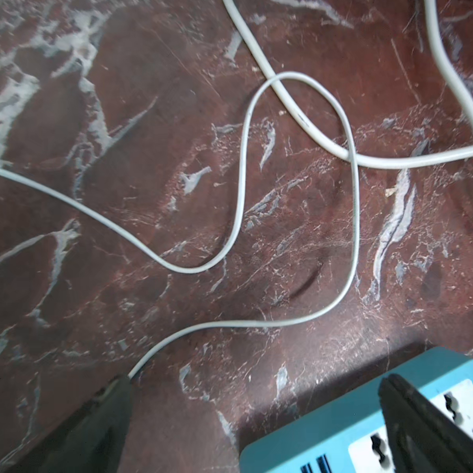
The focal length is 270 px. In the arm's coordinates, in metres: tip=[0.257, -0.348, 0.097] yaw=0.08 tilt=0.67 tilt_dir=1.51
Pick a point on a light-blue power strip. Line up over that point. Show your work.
Light-blue power strip: pixel (336, 439)
Spot straight below the gripper: (242, 342)
Offset right in the picture ≈ 0.051 m
Offset up in the picture ≈ -0.045 m
Picture right, in the arm's axes = (cos(yaw), sin(yaw)) = (cos(0.08), sin(0.08)) = (0.997, 0.080)
Picture up, in the arm's axes = (-sin(yaw), cos(yaw)) = (-0.080, 0.997)
Move = offset right × picture right + offset up × picture up = 0.051 × (0.997, 0.080) + (-0.045) × (-0.080, 0.997) = (0.054, -0.041) m
Goal = tip + move = (0.257, -0.348) + (0.054, -0.041) = (0.311, -0.389) m
Length of the move = √(0.054² + (-0.041)²) = 0.068 m
Lined up already (within 0.02 m)? 0.068 ≥ 0.02, so no
